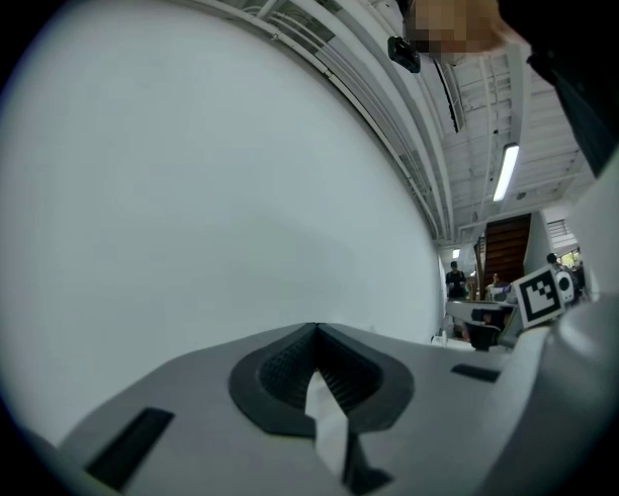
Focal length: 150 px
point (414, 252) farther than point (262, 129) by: 96.6 cm
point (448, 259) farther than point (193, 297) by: 413.2 cm
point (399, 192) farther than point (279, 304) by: 101.7 cm
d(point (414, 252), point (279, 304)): 151.2 cm
